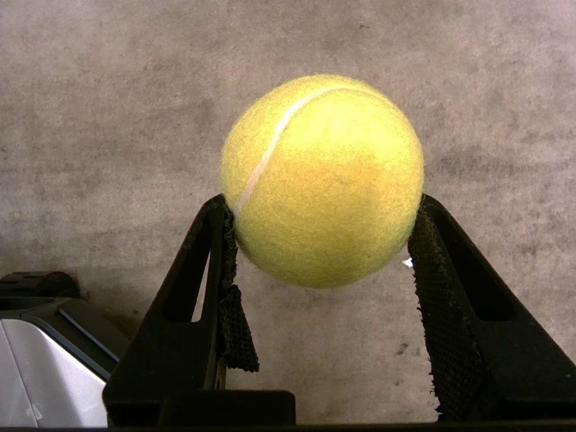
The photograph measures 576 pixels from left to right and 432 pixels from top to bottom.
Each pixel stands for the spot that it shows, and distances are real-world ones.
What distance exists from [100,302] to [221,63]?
37.7 cm

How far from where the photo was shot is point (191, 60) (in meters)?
0.538

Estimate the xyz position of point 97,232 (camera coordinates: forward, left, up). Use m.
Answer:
(0.546, 0.268, -0.022)

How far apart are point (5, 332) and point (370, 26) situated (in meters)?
0.543

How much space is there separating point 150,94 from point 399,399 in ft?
1.805

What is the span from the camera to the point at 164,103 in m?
0.540

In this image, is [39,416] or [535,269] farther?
[535,269]

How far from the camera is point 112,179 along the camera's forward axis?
54.3 cm

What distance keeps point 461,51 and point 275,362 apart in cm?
50.2

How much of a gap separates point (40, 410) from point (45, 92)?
42.5 centimetres

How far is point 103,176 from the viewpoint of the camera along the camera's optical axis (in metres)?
0.543

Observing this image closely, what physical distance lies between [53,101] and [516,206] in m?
0.667

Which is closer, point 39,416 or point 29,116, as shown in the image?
point 39,416

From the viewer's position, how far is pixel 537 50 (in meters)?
0.541

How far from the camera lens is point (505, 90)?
54.2 centimetres

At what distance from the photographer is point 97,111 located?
1.773 feet

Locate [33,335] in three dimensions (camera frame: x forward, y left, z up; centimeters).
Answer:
(31.1, 20.5, -9.6)

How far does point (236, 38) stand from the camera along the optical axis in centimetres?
53.7

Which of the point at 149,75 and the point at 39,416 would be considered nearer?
the point at 39,416

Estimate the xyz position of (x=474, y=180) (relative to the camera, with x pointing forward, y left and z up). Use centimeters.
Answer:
(54.8, -26.1, 5.0)

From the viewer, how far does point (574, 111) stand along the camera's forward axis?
54.5 cm
